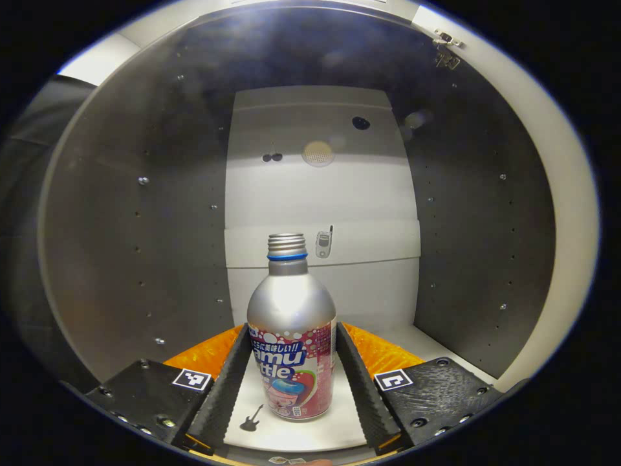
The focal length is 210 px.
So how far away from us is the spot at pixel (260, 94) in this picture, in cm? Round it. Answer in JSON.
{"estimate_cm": 36}
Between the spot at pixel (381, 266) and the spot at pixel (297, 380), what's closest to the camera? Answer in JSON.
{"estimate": "spot at pixel (297, 380)"}
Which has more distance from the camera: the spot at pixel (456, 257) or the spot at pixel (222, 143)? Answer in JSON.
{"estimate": "spot at pixel (222, 143)"}
